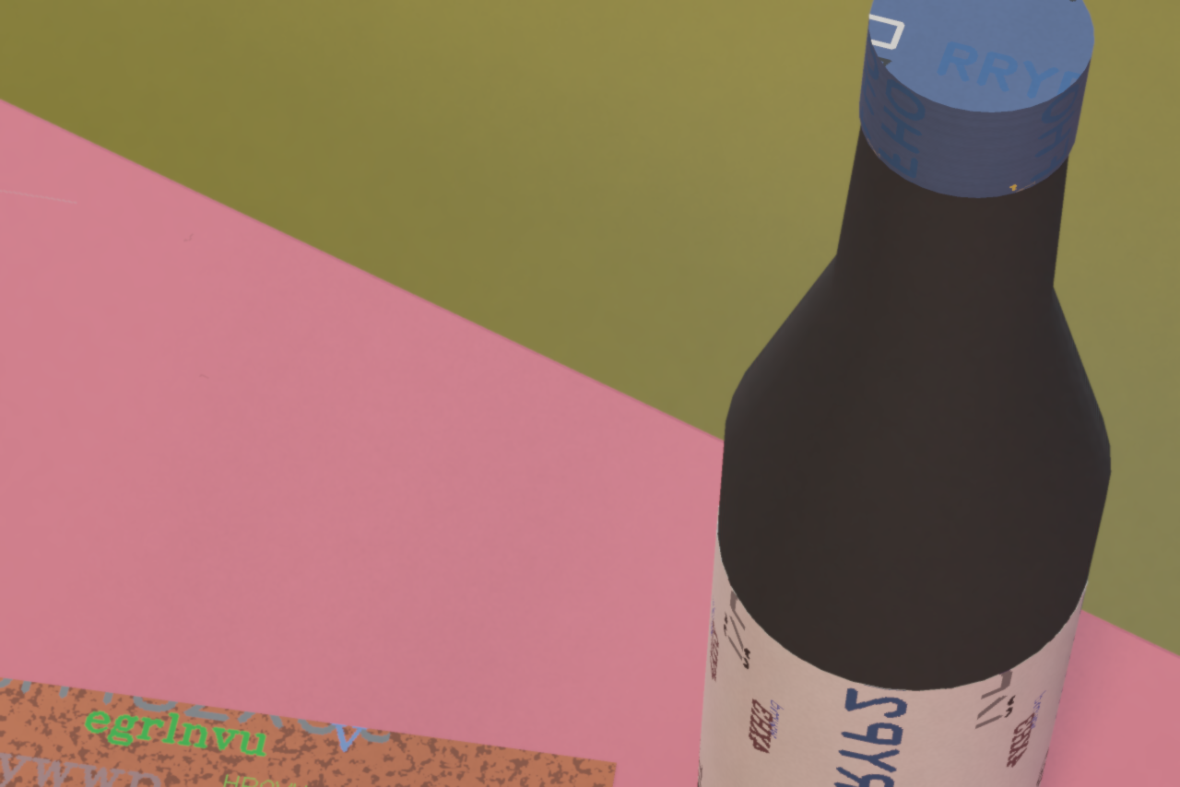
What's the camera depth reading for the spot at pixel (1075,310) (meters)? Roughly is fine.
1.53 metres
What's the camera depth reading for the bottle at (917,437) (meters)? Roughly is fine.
0.49 metres
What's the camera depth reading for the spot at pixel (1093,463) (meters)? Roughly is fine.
0.51 metres
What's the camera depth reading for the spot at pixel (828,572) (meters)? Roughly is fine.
0.50 metres
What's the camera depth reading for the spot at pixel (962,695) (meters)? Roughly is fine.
0.52 metres
